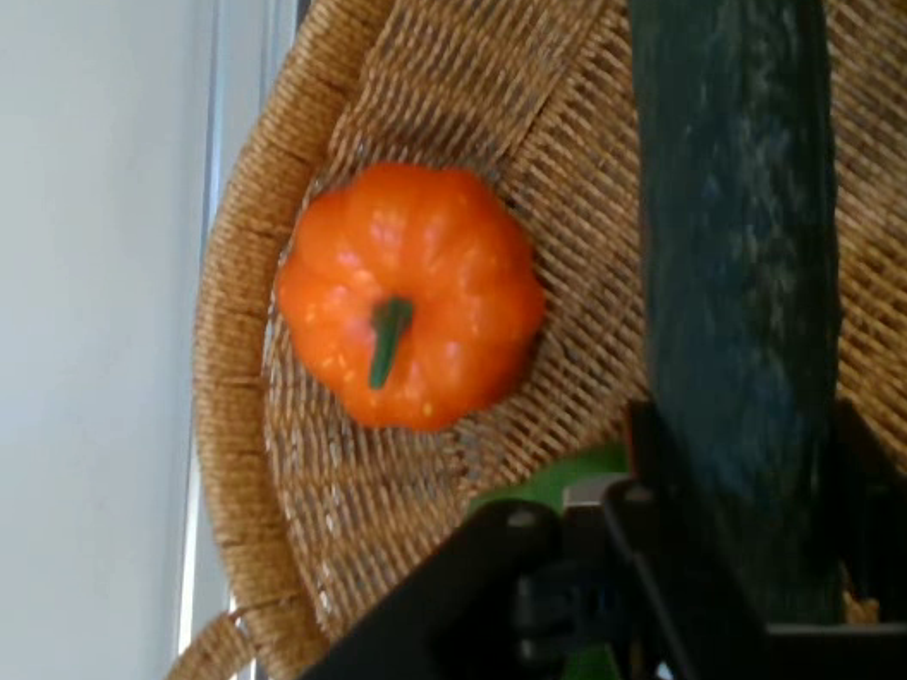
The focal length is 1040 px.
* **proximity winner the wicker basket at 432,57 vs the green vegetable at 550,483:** green vegetable
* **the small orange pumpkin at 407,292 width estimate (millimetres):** 76
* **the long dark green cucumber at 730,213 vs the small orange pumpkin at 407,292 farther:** small orange pumpkin
